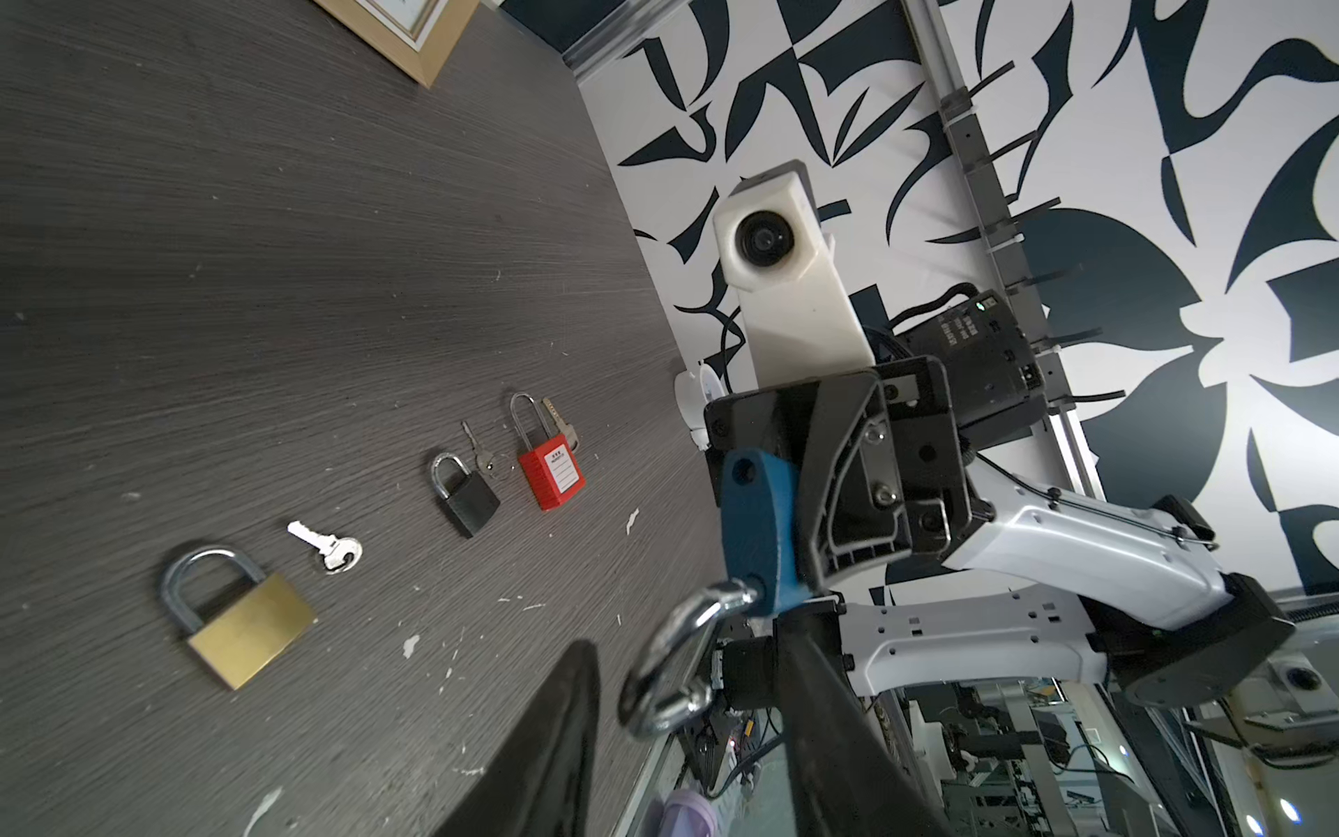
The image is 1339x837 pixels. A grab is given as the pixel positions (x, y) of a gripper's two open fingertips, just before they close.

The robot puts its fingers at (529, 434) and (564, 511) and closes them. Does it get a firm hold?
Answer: Yes

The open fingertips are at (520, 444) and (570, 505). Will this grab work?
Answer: Yes

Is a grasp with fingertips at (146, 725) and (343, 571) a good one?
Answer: Yes

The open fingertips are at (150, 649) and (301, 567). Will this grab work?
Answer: Yes

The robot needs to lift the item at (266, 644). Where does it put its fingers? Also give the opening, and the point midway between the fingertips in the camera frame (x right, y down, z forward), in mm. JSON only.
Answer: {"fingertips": [[148, 670], [314, 564]], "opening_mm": 59, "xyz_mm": [-187, 83, 197]}

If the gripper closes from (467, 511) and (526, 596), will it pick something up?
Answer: No

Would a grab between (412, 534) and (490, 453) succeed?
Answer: Yes

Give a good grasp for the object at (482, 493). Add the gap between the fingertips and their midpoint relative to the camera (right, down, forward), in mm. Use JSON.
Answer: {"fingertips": [[430, 521], [481, 467]], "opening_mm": 52, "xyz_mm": [-148, 55, 303]}

